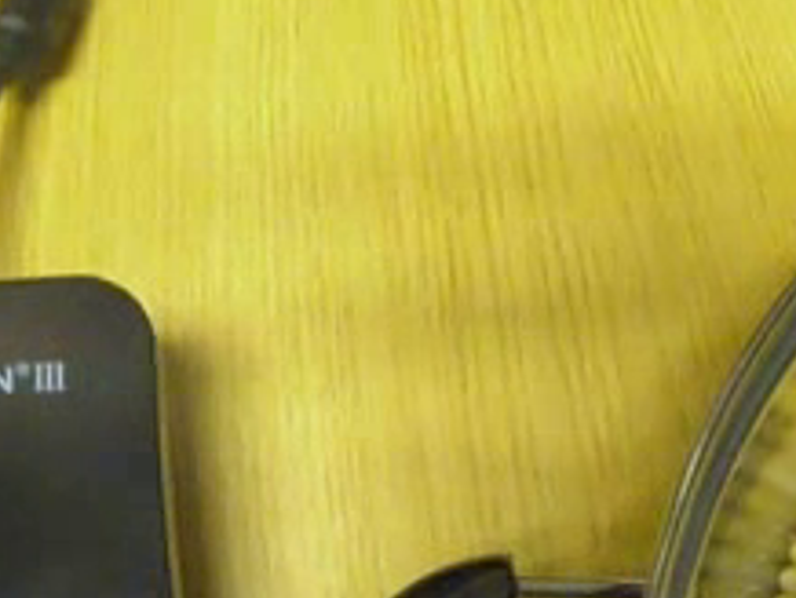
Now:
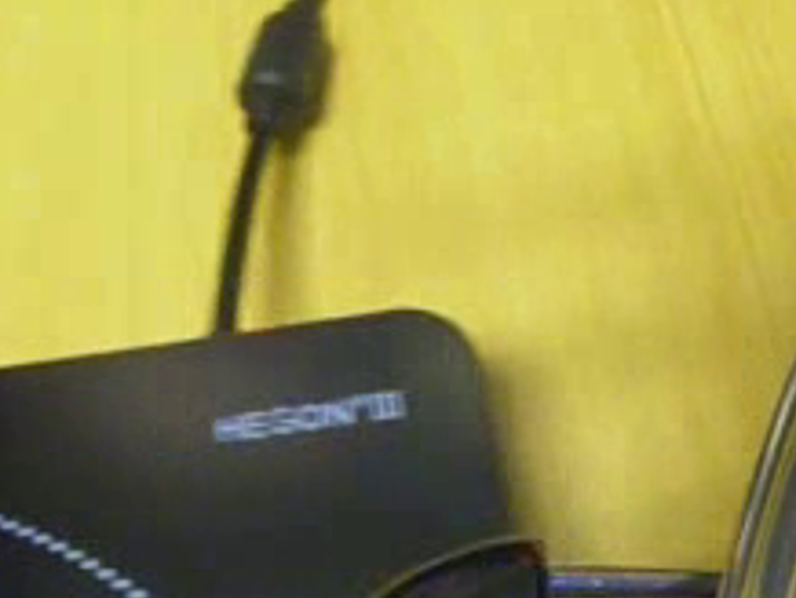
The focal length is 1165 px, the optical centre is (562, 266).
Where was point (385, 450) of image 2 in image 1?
[38, 421]
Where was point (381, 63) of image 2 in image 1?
[138, 18]
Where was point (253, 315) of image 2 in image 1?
out of view
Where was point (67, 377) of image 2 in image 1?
out of view
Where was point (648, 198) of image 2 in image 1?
[385, 181]
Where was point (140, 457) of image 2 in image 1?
out of view
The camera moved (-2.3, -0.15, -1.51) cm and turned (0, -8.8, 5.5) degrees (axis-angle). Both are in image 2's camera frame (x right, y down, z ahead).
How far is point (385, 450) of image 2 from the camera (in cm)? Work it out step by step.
In image 1: (38, 421)
Lens distortion: too large to triangulate
Depth by eye ~ 20.3 cm
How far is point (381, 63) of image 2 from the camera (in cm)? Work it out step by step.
In image 1: (138, 18)
Lens distortion: too large to triangulate
Depth by eye ~ 31.1 cm
